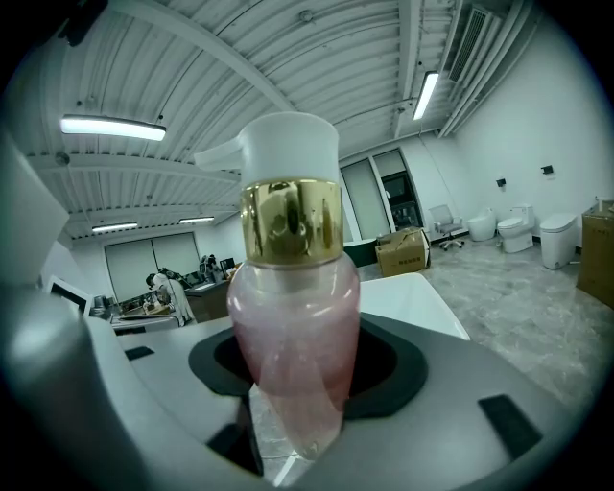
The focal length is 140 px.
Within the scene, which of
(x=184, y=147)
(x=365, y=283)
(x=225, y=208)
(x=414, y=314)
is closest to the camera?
(x=414, y=314)

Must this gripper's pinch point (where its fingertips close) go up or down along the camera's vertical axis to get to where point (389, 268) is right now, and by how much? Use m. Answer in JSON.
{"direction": "down", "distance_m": 0.347}

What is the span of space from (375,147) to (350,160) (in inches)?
29.53

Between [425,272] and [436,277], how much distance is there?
26.9 cm

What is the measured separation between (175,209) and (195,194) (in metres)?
1.010

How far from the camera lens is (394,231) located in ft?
10.885

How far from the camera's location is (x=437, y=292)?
131.4 centimetres

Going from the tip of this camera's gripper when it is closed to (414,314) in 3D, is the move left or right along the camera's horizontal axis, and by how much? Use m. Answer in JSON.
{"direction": "right", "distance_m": 0.748}

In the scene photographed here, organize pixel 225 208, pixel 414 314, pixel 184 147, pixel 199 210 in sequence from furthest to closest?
pixel 225 208 > pixel 199 210 > pixel 184 147 > pixel 414 314

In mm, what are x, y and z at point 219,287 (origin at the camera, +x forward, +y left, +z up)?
(1831, 1238, -608)

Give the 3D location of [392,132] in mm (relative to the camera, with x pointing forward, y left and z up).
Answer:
(2614, -2024, 2626)

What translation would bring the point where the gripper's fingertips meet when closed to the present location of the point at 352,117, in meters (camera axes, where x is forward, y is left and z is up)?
(1.731, -0.745, 2.098)

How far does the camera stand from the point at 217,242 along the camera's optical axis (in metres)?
6.005

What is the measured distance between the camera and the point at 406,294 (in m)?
0.926

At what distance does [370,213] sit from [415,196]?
1245 mm

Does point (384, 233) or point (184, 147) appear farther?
point (384, 233)

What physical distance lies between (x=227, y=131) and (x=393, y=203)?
3860 millimetres

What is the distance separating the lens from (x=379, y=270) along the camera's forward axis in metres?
2.601

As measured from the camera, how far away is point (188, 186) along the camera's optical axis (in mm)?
2649

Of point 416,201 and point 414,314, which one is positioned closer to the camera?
point 414,314

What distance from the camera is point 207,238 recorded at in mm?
5704

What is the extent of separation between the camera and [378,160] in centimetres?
327.6

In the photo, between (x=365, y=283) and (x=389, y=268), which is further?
(x=389, y=268)

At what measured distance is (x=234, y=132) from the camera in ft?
5.805

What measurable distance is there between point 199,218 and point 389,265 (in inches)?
213.65

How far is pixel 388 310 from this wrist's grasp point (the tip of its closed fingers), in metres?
1.176

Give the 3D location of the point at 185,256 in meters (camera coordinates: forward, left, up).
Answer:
(5.084, 5.117, -0.517)
